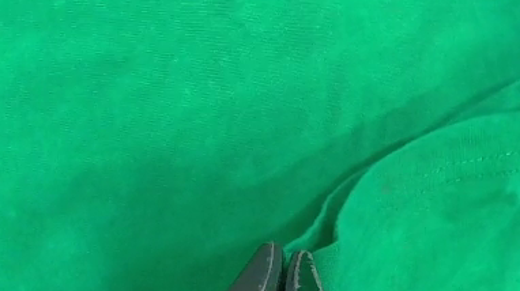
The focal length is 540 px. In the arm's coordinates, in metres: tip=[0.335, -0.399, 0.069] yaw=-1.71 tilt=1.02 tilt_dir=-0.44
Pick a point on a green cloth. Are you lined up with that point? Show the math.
Green cloth: at (143, 72)
Going straight down, the gripper lands at: (229, 255)
Offset right in the image ≈ -0.033 m
Offset up in the image ≈ 0.062 m
Image right, in the arm's axes = (cos(yaw), sin(yaw)) = (cos(-1.71), sin(-1.71)) = (-0.139, -0.990)
Image up, in the arm's axes = (-sin(yaw), cos(yaw)) = (0.990, -0.139)
Move = offset right * image right + offset up * image up = -0.033 * (-0.139, -0.990) + 0.062 * (0.990, -0.139) = (0.066, 0.024) m
Goal = tip + move = (0.335, -0.399) + (0.066, 0.024) = (0.401, -0.375) m
Distance to move = sqrt(0.066^2 + 0.024^2) = 0.070 m
Lined up (within 0.02 m)? 0.070 >= 0.02, so no
